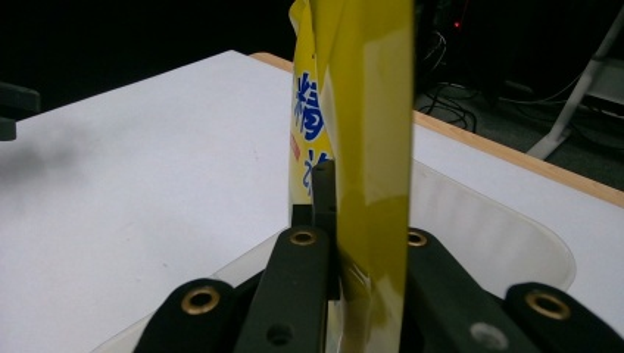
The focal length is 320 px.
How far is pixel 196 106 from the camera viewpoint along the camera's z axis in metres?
0.477

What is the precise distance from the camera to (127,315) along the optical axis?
23.6cm

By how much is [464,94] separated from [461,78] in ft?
0.319

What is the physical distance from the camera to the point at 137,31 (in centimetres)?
83.0

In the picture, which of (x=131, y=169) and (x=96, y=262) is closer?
(x=96, y=262)

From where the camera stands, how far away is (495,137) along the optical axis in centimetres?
148.4

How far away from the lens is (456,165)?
1.116 ft

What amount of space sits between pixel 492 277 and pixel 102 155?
1.412 ft

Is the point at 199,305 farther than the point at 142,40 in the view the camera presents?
No

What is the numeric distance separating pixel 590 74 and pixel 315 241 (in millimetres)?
1564

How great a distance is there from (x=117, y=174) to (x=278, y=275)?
37.0 centimetres

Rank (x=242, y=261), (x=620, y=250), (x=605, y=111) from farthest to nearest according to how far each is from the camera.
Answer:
(x=605, y=111), (x=620, y=250), (x=242, y=261)

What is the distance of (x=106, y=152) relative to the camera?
0.400m

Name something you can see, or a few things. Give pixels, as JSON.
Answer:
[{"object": "pouch", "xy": [368, 147]}]

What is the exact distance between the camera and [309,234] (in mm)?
80

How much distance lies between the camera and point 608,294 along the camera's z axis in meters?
0.227

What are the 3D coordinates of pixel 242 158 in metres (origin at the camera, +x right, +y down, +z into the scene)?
(-0.081, -0.021, 0.374)

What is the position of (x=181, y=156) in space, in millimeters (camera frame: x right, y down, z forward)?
(-155, -23, 383)
